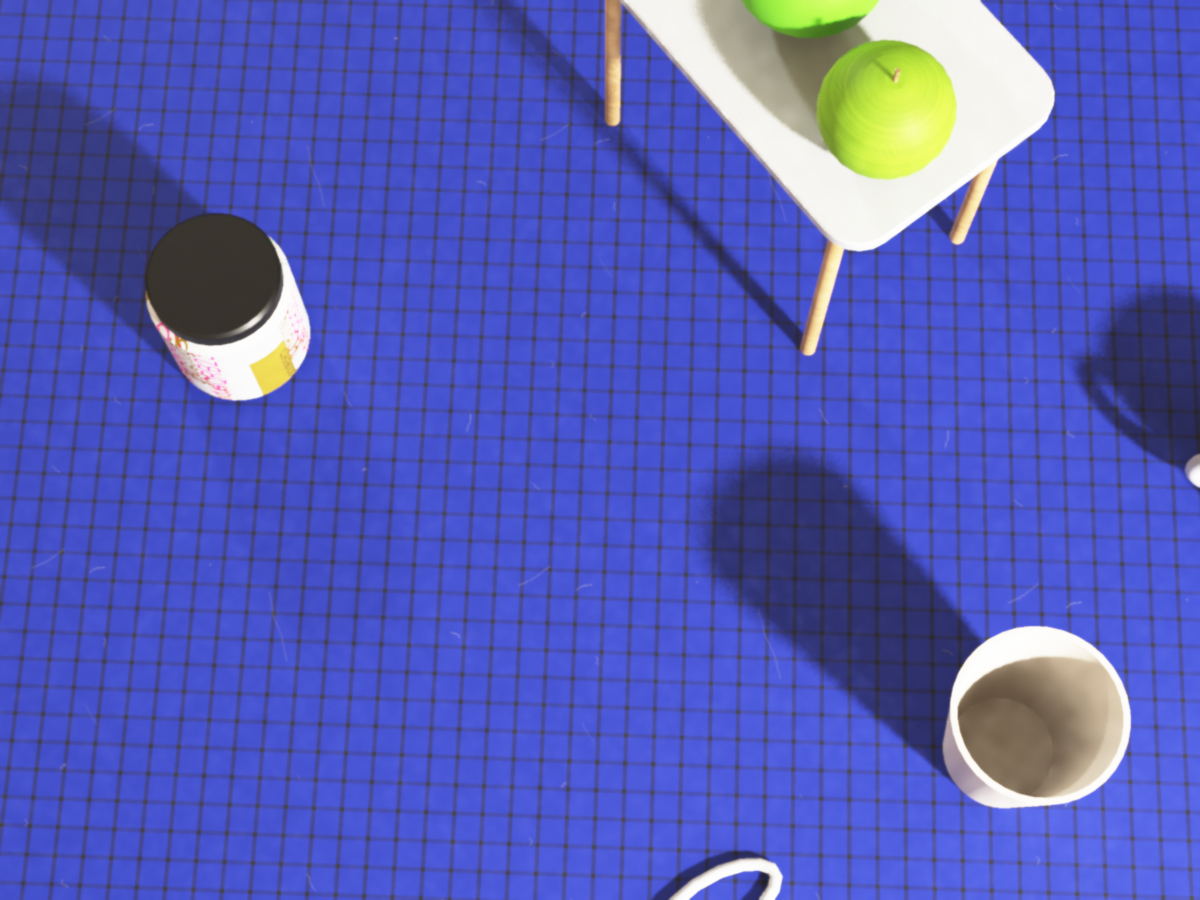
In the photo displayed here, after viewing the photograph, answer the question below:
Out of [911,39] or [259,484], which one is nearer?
[911,39]

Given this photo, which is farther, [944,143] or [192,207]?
[192,207]

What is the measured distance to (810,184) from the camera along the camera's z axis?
1.072 m

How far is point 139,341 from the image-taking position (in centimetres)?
126.4

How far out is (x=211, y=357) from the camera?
1176 mm

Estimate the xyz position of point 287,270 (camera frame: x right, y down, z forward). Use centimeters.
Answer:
(-17.6, -10.1, 118.8)

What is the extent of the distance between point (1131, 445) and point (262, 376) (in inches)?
20.07

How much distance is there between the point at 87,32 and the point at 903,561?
60.3cm

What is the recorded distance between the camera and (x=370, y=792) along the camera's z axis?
118.4 centimetres

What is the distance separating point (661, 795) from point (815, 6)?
442 millimetres

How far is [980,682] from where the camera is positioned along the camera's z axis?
1154mm

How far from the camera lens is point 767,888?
1163mm

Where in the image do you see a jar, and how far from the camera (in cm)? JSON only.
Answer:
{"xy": [227, 306], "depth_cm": 116.1}

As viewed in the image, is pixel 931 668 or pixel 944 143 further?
pixel 931 668

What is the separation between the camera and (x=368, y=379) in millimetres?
1257

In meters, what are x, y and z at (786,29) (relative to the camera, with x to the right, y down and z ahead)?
(0.094, -0.211, 1.062)

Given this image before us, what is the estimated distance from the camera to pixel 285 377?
124.4 cm

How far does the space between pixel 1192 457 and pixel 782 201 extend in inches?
11.33
